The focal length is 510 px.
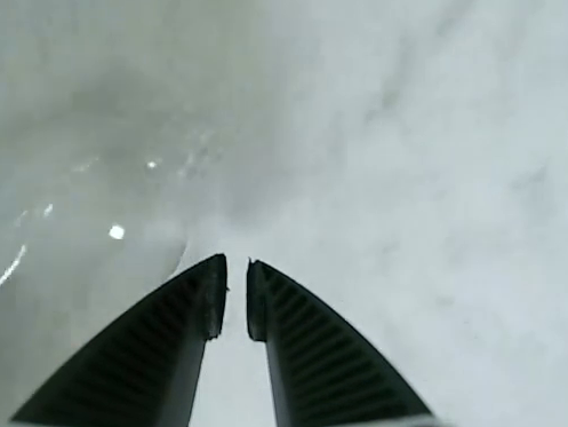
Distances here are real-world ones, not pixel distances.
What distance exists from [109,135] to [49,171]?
1.9cm

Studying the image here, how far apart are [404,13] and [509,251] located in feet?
0.238

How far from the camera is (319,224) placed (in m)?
0.144

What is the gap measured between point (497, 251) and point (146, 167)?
10.1 cm

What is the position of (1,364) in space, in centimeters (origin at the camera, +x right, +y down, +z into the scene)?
(-8.6, 4.6, 15.3)

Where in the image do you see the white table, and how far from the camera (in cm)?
(437, 118), 13.7 cm

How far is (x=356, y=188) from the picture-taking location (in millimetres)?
141

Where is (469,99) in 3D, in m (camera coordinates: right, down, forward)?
(0.048, -0.030, 0.136)

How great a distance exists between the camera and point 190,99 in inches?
5.16

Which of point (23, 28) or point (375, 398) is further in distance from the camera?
point (23, 28)

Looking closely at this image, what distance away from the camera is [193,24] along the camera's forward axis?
0.126 metres

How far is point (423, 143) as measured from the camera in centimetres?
13.9

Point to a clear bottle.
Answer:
[61,242]

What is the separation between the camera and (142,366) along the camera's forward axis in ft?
0.312

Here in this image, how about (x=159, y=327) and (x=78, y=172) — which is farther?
(x=78, y=172)

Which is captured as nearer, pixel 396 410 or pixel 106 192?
pixel 396 410

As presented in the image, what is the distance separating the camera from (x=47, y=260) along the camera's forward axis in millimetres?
143

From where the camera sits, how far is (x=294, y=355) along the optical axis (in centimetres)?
10.2

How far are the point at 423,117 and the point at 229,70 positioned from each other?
52 mm
